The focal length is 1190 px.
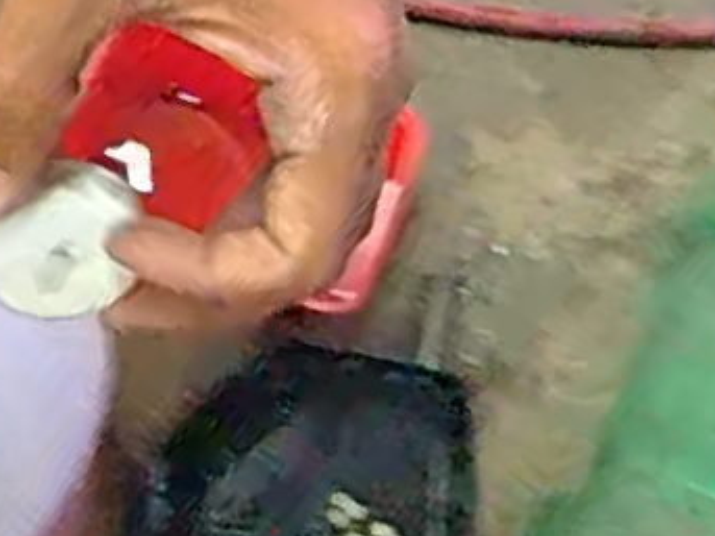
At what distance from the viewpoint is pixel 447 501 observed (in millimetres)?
559

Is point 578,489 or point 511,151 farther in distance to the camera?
point 511,151

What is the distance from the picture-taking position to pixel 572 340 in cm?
62.1

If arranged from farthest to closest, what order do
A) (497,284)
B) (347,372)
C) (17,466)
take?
1. (497,284)
2. (347,372)
3. (17,466)

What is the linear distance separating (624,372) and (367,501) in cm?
14.8

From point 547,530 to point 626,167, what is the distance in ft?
0.680

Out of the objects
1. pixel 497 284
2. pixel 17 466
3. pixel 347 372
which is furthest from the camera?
pixel 497 284

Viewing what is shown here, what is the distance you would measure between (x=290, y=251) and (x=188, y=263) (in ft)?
0.079

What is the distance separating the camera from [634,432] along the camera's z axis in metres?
0.592

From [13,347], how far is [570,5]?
1.387 ft

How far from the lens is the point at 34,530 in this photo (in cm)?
42.0

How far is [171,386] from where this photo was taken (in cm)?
58.4

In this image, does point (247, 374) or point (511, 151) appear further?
point (511, 151)

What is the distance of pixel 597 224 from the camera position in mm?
647

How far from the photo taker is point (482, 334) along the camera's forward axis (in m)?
0.626

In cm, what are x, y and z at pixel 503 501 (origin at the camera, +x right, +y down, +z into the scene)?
(7.1, 11.4, 58.6)

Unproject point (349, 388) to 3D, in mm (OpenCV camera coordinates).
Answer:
(-4, 58, 573)

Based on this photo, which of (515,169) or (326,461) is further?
(515,169)

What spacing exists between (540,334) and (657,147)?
0.433 ft

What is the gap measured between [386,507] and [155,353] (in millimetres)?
134

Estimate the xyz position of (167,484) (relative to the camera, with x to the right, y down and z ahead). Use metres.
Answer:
(-0.092, 0.105, 0.580)

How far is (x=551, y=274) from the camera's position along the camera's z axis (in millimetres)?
637

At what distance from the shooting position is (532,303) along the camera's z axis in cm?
63.2
